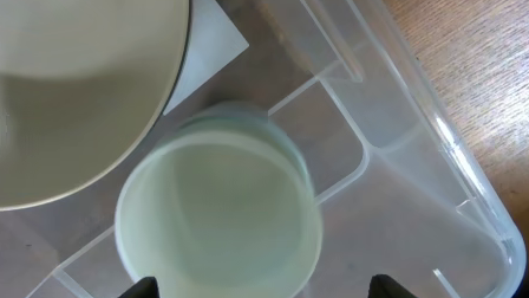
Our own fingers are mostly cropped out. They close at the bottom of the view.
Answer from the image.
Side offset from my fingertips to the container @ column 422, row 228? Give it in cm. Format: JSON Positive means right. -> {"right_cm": 11.7}
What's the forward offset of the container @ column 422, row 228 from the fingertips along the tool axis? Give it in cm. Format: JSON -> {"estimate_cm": 16.9}
